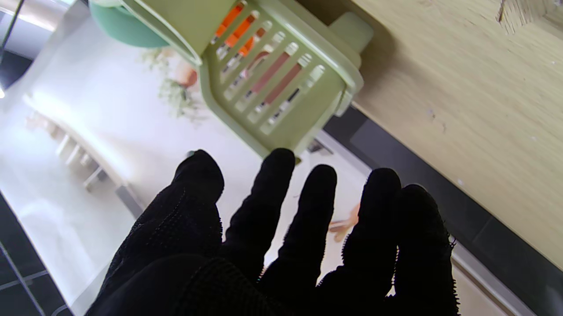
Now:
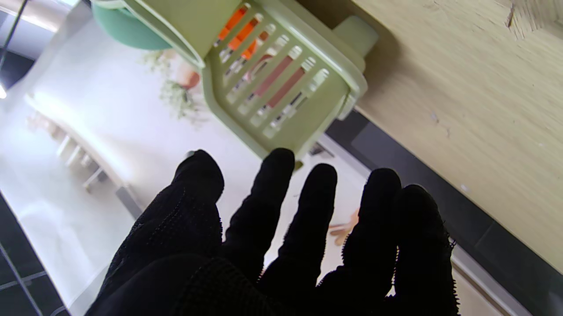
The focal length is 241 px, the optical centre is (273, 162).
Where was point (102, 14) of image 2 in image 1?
[99, 12]
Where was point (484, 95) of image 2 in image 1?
[478, 89]
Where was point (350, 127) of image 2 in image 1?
[348, 124]
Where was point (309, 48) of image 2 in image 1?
[306, 45]
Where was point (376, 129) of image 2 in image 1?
[374, 125]
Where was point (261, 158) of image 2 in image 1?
[261, 157]
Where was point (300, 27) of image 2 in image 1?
[296, 24]
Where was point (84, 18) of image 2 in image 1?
[82, 16]
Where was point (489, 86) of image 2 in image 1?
[483, 80]
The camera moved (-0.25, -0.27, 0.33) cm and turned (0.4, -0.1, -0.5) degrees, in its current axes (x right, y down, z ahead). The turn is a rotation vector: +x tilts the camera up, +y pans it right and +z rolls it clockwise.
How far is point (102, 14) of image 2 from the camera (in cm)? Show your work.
Match in image 1: (99, 12)
Lens distortion: small
Without the rotation = (99, 12) rotated by (-0.4, 0.1, 0.5) degrees = (102, 13)
Shift in y = 13 - 14 = -1 px, too small to triangulate
Depth by eye ~ 31.5 cm
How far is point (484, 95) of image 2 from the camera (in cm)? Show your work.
Match in image 1: (478, 89)
Lens distortion: small
Without the rotation = (478, 89) rotated by (-0.4, 0.1, 0.5) degrees = (479, 93)
Shift in x = 479 - 484 = -5 px, too small to triangulate
Depth by eye ~ 22.3 cm
